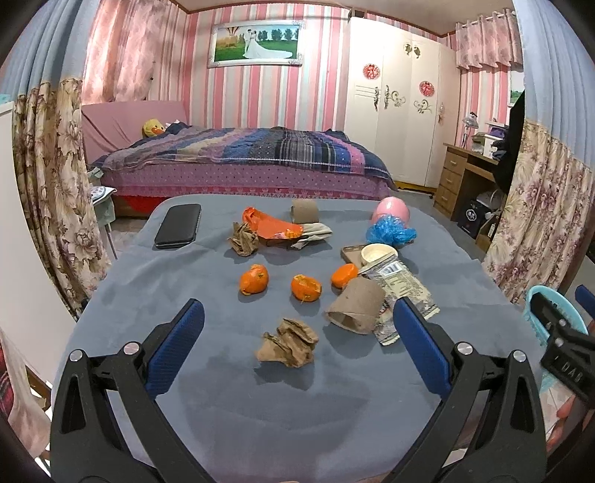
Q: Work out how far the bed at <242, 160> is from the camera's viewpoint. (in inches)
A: 49.0 in
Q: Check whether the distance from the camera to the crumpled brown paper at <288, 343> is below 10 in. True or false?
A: true
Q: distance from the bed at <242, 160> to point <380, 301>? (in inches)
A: 47.0 in
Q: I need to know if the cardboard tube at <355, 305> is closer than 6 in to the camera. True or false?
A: false
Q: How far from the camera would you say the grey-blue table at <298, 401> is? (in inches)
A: 6.8 in
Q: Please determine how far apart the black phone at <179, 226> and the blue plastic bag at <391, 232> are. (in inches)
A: 15.7 in
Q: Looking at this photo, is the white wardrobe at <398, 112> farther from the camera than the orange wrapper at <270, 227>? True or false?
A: true
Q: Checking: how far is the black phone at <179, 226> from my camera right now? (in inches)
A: 16.1 in
